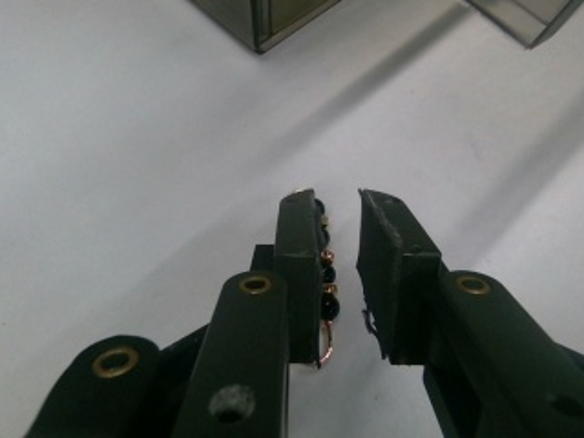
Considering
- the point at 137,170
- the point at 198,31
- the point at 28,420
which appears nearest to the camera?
the point at 28,420

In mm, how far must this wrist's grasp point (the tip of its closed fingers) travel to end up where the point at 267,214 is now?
28

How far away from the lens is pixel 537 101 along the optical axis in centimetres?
15.3

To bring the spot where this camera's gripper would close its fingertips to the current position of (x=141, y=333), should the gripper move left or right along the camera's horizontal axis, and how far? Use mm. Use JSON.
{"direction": "left", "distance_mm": 55}

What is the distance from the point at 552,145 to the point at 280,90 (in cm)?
10.3

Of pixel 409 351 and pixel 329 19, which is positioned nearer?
pixel 409 351

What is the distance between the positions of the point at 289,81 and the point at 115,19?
0.253 feet

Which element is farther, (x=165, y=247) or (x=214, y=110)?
(x=214, y=110)

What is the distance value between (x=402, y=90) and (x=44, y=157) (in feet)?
0.432

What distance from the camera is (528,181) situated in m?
0.138

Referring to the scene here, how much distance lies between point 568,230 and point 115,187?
153 mm

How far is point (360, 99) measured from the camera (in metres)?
0.150

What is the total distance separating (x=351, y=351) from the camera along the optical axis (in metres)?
0.115

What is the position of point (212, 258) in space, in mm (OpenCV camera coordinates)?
(-25, 12, 124)

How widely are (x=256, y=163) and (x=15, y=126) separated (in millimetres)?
87

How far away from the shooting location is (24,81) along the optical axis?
0.148 metres

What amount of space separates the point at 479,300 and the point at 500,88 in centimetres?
12.1

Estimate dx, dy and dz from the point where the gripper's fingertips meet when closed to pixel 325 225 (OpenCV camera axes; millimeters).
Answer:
(0, 0, 17)

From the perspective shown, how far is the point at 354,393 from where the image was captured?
111mm

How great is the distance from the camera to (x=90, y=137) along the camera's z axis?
0.459 feet

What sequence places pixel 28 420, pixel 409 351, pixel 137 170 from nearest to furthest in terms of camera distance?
pixel 409 351, pixel 28 420, pixel 137 170

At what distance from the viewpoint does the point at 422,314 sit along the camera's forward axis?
0.248ft

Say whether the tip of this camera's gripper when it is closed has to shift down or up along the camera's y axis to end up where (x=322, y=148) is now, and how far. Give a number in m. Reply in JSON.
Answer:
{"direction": "up", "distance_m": 0.027}

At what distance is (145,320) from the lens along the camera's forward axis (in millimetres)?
117

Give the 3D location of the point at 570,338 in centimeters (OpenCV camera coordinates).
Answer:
(8.4, 3.6, 11.8)

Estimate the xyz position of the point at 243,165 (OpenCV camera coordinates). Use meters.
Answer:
(-0.017, -0.019, 0.137)
